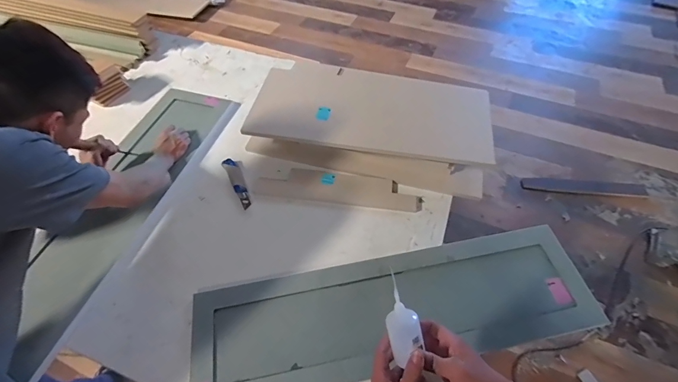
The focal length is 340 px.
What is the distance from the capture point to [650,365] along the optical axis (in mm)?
1427

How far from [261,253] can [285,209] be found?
14.9 centimetres

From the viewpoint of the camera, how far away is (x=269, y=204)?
3.339 feet

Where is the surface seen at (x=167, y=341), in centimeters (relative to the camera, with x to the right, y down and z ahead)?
(-41.1, 36.0, 80.7)

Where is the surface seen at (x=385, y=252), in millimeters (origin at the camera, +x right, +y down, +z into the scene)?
(129, 172, 936)

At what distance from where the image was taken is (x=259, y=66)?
4.721 ft

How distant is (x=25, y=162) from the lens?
545 millimetres

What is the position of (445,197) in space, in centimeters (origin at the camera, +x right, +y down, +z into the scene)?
(32.5, 2.1, 102.3)

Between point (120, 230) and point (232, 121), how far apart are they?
0.512m

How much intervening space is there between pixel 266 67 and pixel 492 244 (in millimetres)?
1101

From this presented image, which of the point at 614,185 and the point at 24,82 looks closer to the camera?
the point at 24,82

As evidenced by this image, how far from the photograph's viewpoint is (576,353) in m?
1.454

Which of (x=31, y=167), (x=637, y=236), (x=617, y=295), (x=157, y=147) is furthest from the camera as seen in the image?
(x=637, y=236)

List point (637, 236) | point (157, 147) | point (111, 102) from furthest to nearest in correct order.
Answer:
point (637, 236) > point (111, 102) > point (157, 147)

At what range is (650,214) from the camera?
1.885 meters

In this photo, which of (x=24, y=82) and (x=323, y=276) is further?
(x=323, y=276)

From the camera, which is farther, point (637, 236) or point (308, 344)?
point (637, 236)

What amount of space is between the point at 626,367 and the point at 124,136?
2205mm

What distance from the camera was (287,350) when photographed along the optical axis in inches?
30.38

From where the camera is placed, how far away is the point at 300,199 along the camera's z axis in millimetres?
1027

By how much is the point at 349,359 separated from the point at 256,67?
1.201 m

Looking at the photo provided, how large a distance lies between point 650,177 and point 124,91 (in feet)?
9.519

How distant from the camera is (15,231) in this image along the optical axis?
1.892 ft
